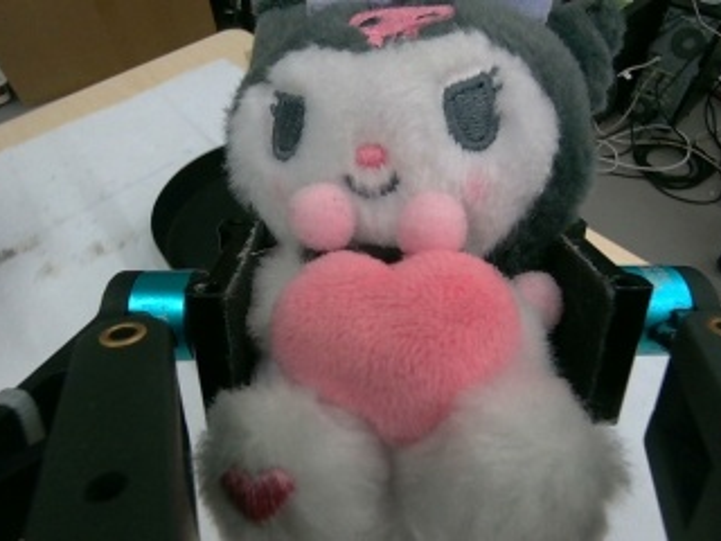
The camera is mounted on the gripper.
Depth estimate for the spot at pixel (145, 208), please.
0.403 m.
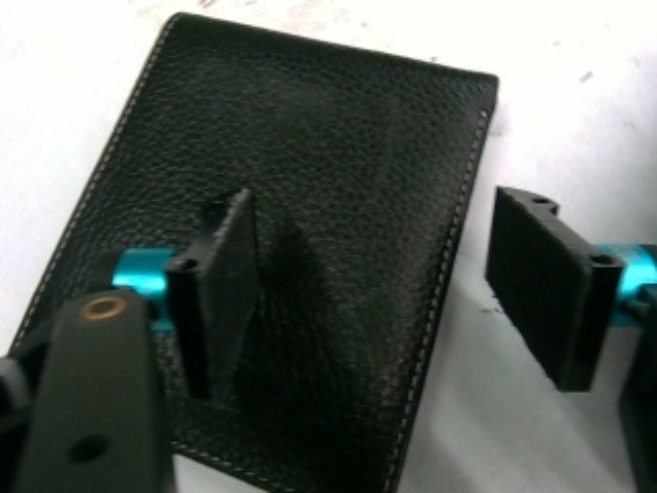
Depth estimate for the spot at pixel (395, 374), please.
0.100 m.
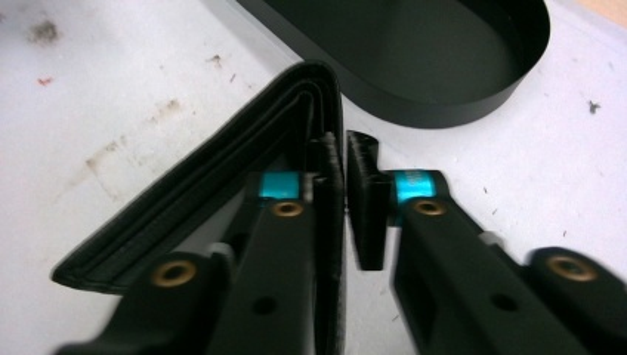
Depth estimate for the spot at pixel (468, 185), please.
0.203 m.
